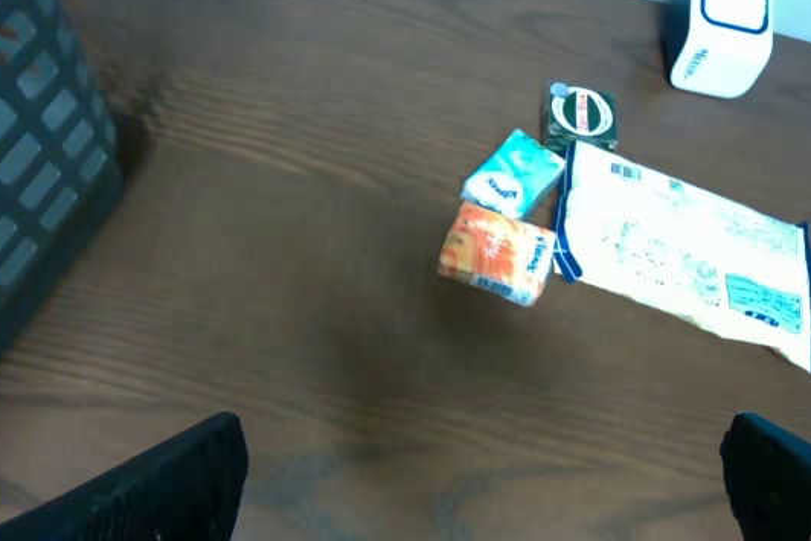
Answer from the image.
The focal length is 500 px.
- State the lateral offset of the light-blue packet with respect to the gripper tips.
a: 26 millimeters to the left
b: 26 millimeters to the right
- b
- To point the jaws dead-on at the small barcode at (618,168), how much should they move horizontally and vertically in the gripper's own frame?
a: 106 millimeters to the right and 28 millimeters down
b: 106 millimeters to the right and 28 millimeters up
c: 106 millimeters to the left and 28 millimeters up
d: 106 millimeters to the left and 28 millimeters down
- a
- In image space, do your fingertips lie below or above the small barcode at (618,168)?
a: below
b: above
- a
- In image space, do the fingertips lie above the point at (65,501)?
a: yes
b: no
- a
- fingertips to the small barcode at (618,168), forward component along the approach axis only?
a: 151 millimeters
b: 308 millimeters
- b
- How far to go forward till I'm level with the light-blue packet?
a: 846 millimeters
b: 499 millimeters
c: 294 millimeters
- c
